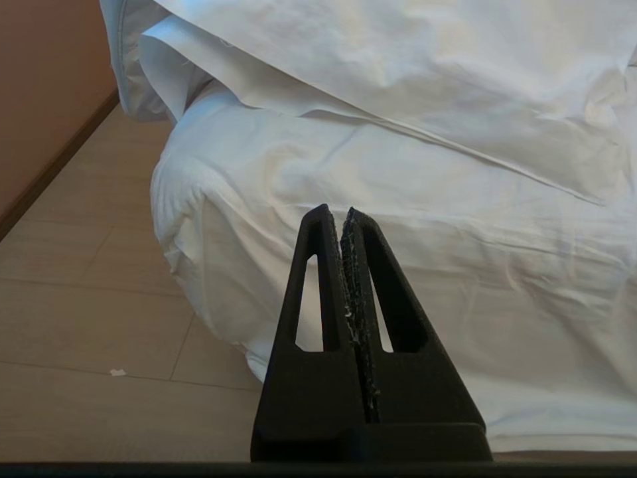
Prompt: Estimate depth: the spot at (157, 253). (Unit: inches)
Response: Roughly 40.0 inches

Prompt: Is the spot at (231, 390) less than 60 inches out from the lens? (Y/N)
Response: Y

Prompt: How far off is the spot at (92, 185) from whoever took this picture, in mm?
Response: Roughly 1189 millimeters

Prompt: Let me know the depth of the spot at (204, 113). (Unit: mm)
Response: Roughly 408 millimeters

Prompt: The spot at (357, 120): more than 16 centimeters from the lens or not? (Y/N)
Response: Y

